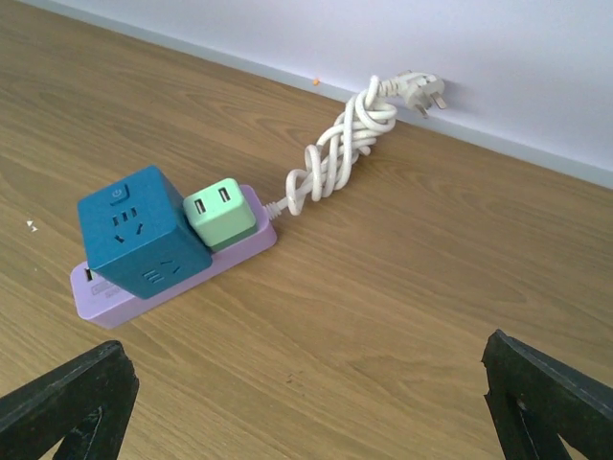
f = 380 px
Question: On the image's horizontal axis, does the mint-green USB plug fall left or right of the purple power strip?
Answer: right

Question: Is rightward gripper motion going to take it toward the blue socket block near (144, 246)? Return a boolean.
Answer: false

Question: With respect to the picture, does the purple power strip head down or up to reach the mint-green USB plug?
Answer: up

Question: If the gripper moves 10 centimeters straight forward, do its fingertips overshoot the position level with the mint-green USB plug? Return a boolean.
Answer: false

